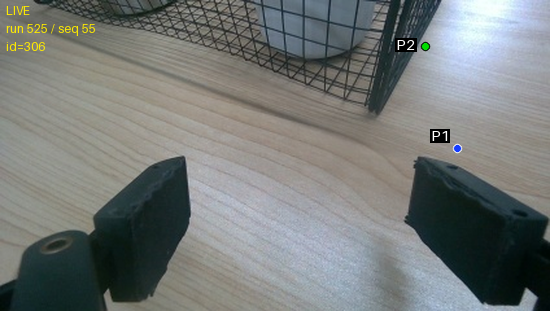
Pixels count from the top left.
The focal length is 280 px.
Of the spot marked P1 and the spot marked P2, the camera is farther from the spot marked P2.
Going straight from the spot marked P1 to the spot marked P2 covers 92mm.
